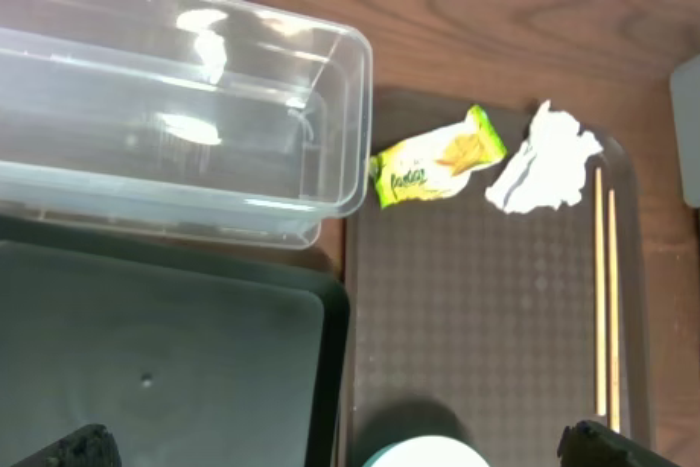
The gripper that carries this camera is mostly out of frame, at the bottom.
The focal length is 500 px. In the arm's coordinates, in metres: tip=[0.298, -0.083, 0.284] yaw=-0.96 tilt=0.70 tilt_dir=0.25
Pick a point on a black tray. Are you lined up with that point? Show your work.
Black tray: pixel (81, 327)
Spot straight below the gripper: (222, 390)
Gap right in the picture ~ -0.099 m
Gap up in the picture ~ 0.043 m
Picture right, in the arm's axes = (cos(yaw), sin(yaw)) = (cos(-0.96), sin(-0.96)) = (0.574, -0.819)
Picture up, in the arm's axes = (-sin(yaw), cos(yaw)) = (0.819, 0.574)
Move = gap right * picture right + gap up * picture up = -0.099 * (0.574, -0.819) + 0.043 * (0.819, 0.574) = (-0.022, 0.106) m
Goal = tip + move = (0.298, -0.083) + (-0.022, 0.106) = (0.276, 0.023) m
Length of the move = sqrt((-0.022)**2 + 0.106**2) = 0.108 m
Lined up (within 0.02 m)? 0.108 >= 0.02, so no
